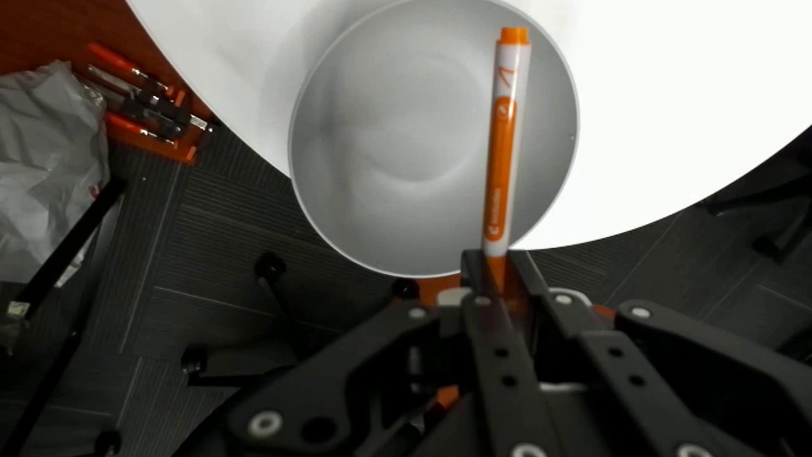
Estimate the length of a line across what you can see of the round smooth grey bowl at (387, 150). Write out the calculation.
Actual size ≈ 17.2 cm
Opposite edges: (289, 138), (576, 138)
Size in pixels = 576 − 289 = 287 px
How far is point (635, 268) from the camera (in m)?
1.481
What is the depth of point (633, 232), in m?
1.399
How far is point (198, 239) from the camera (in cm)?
115.0
